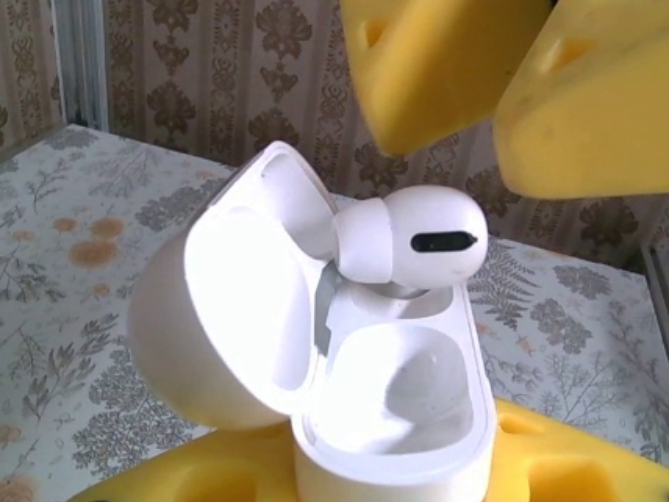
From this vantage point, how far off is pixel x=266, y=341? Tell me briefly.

Close to 6.5 cm.

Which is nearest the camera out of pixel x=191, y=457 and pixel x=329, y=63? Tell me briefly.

pixel x=191, y=457

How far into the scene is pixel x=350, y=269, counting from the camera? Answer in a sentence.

The camera is 8.6 cm from pixel x=350, y=269.

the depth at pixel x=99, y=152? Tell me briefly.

71.6 cm, roughly.

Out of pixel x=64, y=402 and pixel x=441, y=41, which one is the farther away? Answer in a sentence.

I'd go with pixel x=64, y=402.

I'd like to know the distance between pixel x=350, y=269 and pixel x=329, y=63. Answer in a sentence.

That's roughly 64.9 cm.

